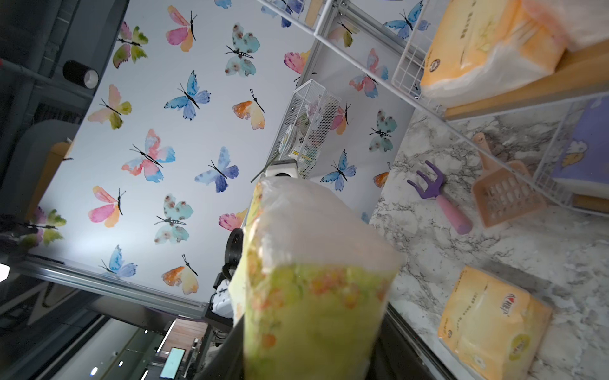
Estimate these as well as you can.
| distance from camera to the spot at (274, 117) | 716 millimeters |
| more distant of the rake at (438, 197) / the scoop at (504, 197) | The rake |
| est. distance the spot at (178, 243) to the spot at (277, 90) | 562 millimeters |
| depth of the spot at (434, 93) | 205 millimeters |
